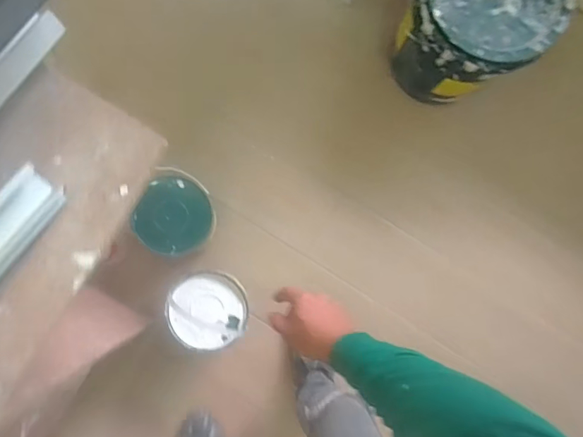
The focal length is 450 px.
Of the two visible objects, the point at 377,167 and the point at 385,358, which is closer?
the point at 385,358

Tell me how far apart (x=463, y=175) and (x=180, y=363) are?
906mm

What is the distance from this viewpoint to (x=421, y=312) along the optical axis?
1.275 m

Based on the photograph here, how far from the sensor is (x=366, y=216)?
1.272 metres

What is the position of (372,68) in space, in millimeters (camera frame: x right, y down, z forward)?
(205, -379, 1212)

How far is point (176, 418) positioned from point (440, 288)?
2.658 feet

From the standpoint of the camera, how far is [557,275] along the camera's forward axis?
1.121 metres

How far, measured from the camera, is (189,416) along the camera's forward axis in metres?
1.069

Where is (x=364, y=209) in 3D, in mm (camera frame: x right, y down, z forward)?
(200, -20, 1268)

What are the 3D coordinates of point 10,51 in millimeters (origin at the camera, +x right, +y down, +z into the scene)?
(-234, -137, 384)

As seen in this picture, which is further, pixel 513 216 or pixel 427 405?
pixel 513 216

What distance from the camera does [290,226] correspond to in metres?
1.236

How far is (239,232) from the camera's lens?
119.1 cm

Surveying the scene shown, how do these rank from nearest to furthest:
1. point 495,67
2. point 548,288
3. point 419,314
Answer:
point 495,67 → point 548,288 → point 419,314

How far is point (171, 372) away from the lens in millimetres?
1187

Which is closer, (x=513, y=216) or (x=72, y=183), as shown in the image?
(x=72, y=183)

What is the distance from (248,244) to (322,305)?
0.615 meters

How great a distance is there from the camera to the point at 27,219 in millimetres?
400

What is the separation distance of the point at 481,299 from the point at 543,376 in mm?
252

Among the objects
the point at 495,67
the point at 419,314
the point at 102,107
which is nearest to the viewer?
the point at 102,107

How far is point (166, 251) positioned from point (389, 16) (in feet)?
2.608

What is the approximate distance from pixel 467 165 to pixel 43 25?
1.067 meters

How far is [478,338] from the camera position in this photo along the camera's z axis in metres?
1.226
